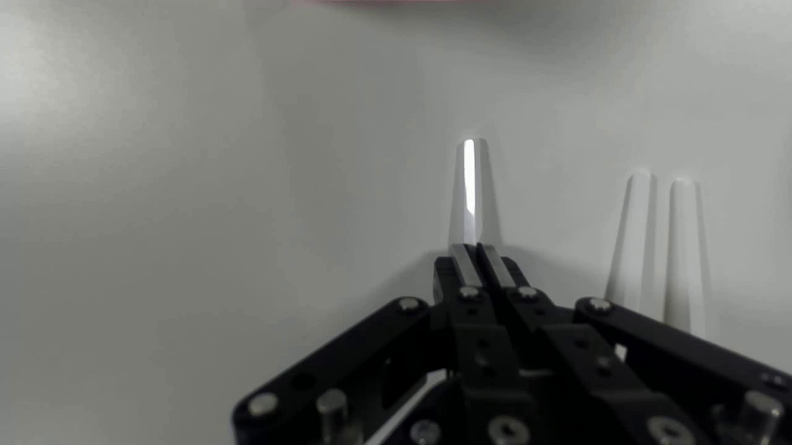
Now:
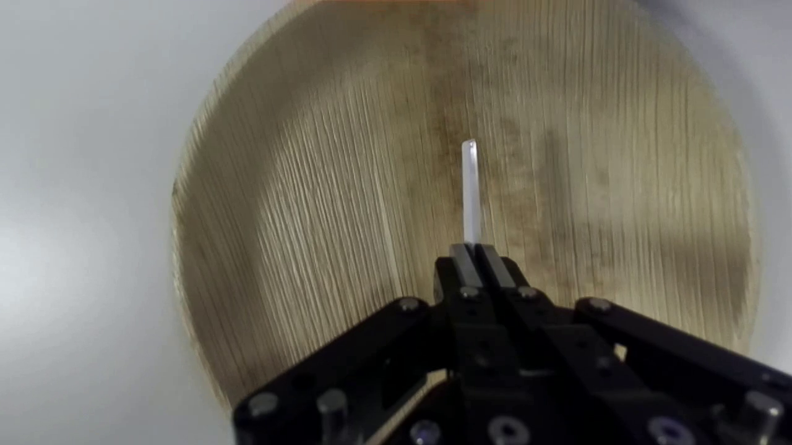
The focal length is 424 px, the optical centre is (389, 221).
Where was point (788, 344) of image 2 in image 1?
out of view
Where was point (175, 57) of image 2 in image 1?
out of view
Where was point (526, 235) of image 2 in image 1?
out of view
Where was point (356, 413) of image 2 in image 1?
on the gripper
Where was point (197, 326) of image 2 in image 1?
out of view
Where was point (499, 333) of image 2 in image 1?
on the gripper
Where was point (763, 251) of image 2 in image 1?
out of view
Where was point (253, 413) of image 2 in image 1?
on the gripper
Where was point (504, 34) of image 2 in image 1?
out of view
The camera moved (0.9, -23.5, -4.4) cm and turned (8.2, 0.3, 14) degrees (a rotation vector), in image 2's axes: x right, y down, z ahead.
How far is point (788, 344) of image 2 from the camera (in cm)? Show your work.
Match in image 1: out of view, so can't triangulate
Estimated depth ≈ 19.7 cm
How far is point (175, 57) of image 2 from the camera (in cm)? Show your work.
Match in image 1: out of view, so can't triangulate
Estimated depth ≈ 21.5 cm
